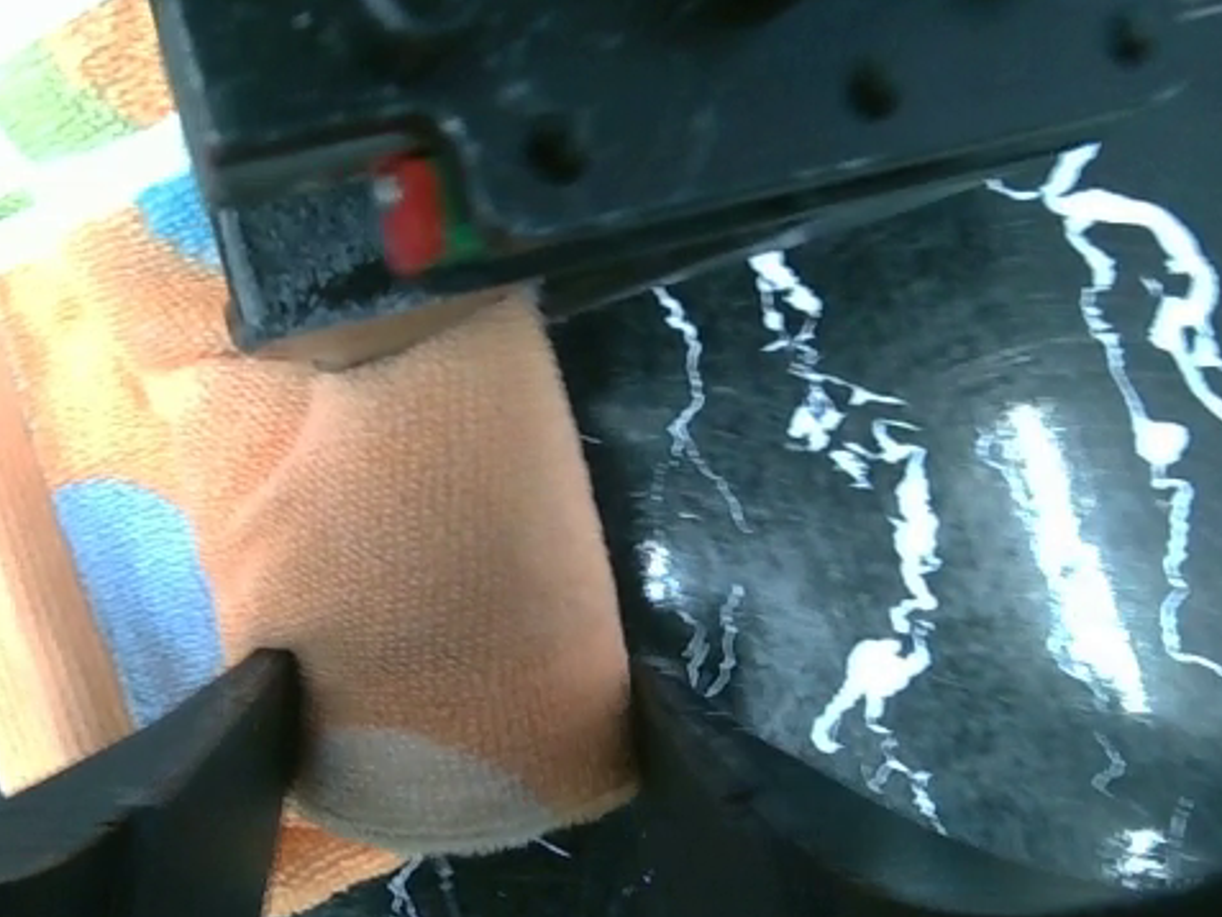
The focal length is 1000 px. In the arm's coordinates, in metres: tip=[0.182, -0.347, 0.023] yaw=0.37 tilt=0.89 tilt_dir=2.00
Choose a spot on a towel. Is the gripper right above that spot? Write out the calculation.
Towel: pixel (144, 505)
Spot straight below the gripper: (457, 689)
Offset right in the image: about -0.047 m
Offset up in the image: about 0.027 m
Image right, in the arm's axes = (cos(yaw), sin(yaw)) = (cos(0.37), sin(0.37)) = (0.932, 0.362)
Image up, in the arm's axes = (-sin(yaw), cos(yaw)) = (-0.362, 0.932)
Move = offset right * image right + offset up * image up = -0.047 * (0.932, 0.362) + 0.027 * (-0.362, 0.932) = (-0.054, 0.008) m
New position = tip + move = (0.182, -0.347) + (-0.054, 0.008) = (0.128, -0.339) m
Length of the move = sqrt((-0.054)^2 + 0.008^2) = 0.055 m
Lined up (within 0.02 m)? 0.055 >= 0.02, so no
